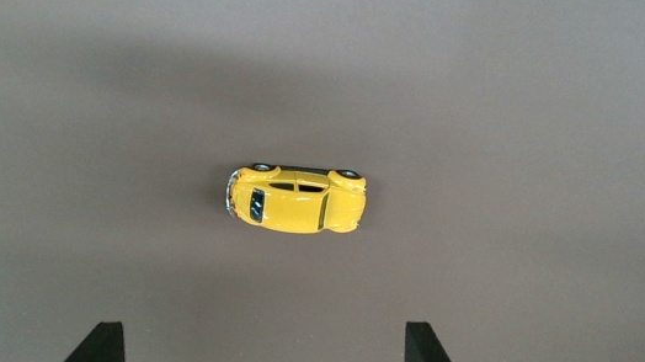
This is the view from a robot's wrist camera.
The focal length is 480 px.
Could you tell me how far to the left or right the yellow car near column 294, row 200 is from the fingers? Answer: Close to 8 mm to the right.
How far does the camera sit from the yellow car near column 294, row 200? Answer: Somewhere near 353 mm.
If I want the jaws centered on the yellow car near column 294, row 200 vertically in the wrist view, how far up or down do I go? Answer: Shift 9 mm up to line up.
